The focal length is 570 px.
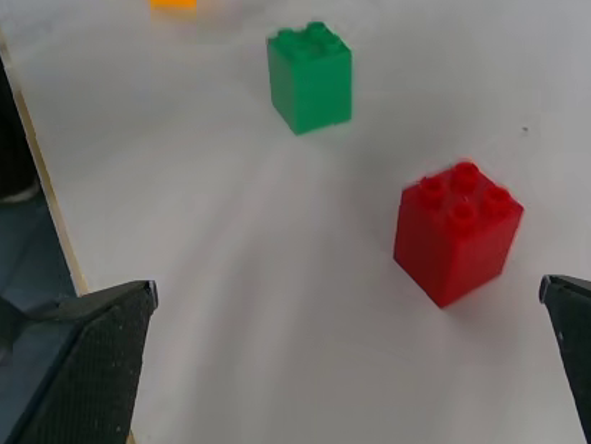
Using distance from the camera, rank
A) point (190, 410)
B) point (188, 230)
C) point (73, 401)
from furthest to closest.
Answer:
1. point (188, 230)
2. point (190, 410)
3. point (73, 401)

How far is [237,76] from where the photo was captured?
0.321 m

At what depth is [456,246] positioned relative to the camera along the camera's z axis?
181 mm

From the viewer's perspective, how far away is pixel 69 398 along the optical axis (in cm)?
6.8

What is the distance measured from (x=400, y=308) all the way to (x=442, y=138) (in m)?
0.103

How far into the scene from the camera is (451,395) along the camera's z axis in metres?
0.182

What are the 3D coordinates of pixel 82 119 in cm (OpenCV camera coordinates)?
(-11.0, -5.3, 30.2)

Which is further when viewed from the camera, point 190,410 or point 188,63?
point 188,63

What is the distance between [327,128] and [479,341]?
13.5cm

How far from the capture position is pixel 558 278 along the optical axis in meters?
0.098

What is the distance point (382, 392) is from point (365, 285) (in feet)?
0.149

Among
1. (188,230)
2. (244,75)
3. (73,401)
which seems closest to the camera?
(73,401)

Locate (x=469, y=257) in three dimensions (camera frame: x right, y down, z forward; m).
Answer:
(0.059, 0.012, 0.188)

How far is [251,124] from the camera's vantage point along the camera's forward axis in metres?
0.291

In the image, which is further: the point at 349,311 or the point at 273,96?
the point at 273,96

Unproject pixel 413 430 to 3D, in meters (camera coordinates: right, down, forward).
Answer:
(0.037, 0.066, 0.174)

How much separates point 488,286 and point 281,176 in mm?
105

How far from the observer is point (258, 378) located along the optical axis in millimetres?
191

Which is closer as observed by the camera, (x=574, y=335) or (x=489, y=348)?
(x=574, y=335)

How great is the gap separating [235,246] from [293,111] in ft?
0.256

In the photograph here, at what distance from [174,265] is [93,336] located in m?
0.153

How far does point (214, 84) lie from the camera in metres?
0.318

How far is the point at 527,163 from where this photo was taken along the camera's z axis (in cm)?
25.7
